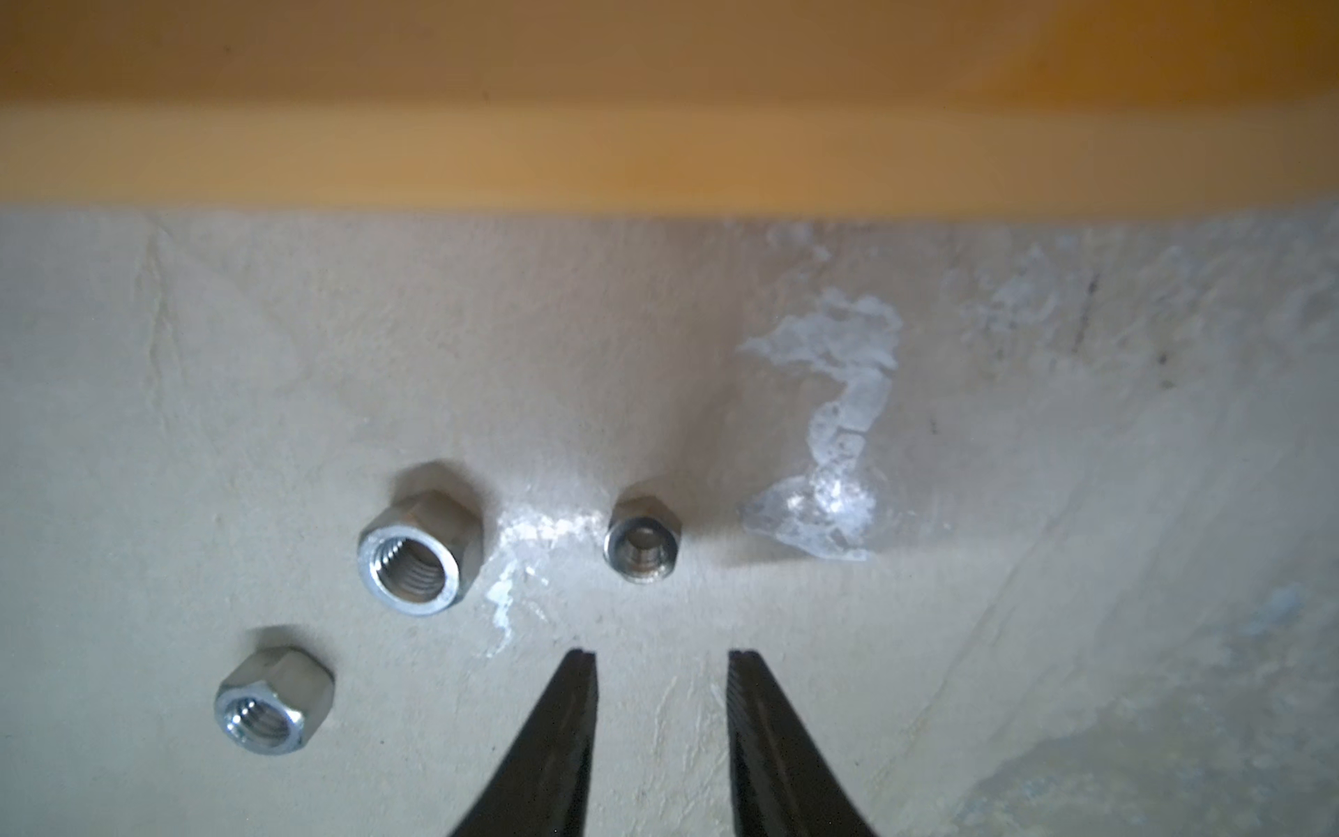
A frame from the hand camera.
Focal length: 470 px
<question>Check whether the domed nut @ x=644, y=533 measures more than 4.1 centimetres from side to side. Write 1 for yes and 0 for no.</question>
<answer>0</answer>
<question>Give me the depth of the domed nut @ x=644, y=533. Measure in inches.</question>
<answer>4.5 inches</answer>
